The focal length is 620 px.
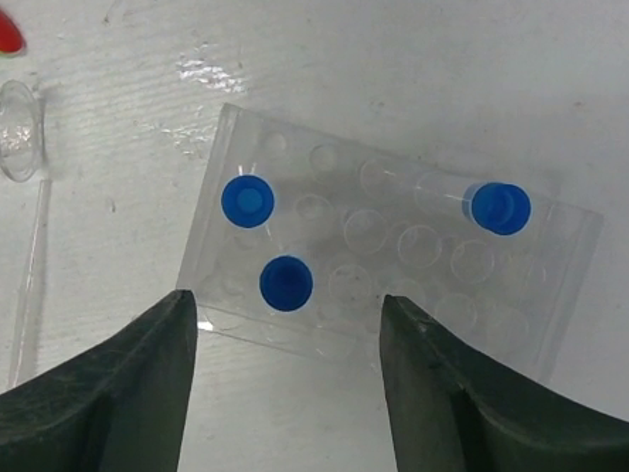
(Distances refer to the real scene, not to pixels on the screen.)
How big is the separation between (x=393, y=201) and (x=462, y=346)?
5.29 inches

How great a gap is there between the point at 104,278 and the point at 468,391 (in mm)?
181

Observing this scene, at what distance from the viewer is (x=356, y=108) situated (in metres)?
0.231

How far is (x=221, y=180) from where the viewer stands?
23.2 cm

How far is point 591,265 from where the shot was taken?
247 mm

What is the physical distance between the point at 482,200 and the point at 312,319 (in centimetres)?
10.5

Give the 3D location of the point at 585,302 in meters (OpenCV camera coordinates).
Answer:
(0.109, 0.027, 0.249)

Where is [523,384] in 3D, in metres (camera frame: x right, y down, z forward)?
(0.030, 0.021, 0.089)

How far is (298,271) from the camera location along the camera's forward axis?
0.148 meters

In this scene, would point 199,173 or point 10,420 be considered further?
point 199,173

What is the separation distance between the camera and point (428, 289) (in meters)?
0.244

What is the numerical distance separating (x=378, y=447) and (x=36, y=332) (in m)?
0.144

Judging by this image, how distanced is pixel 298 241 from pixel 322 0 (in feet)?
0.295

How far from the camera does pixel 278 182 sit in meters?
0.233

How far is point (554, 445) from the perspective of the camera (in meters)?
0.055

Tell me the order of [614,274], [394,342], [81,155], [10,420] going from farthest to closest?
[614,274], [81,155], [394,342], [10,420]

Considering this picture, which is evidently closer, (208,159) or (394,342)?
(394,342)

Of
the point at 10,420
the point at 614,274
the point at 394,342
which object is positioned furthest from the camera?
the point at 614,274

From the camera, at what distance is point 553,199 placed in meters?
0.242

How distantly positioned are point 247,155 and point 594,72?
13.6cm

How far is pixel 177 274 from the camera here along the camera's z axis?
0.236 m

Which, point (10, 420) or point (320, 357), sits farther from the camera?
point (320, 357)

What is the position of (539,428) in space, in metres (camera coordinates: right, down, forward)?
(0.025, 0.022, 0.070)
